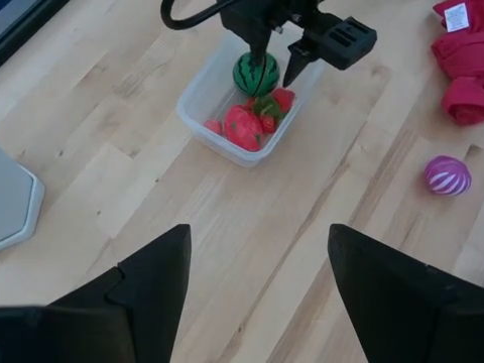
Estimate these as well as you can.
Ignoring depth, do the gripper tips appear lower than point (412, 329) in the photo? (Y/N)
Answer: N
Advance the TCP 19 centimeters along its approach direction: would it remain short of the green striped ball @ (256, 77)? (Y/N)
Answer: Y
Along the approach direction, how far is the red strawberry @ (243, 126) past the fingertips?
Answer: 12.0 inches
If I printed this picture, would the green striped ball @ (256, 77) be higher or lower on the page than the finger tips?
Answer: higher
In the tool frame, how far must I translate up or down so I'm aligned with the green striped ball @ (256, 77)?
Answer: up: 1.7 inches
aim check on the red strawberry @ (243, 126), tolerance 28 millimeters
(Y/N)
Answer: Y
